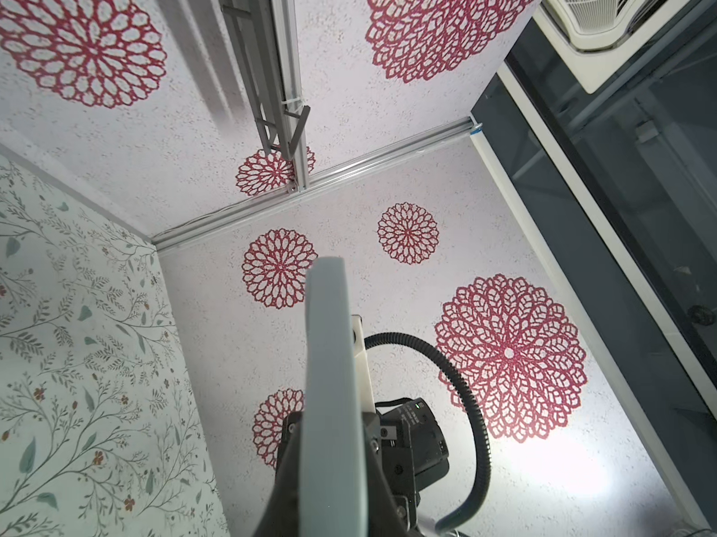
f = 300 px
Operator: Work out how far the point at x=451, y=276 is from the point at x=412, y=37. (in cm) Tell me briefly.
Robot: Somewhere around 52.5cm.
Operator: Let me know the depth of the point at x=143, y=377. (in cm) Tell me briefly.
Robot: Maybe 48.7cm.
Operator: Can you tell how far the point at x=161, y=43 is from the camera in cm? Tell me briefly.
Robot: Somewhere near 37.8cm.
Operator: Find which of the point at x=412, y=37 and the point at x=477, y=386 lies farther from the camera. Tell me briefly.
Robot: That would be the point at x=477, y=386.
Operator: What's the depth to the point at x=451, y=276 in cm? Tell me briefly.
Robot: Depth: 84.3cm.
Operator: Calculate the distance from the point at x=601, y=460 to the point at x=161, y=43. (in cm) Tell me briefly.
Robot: Around 116.2cm.
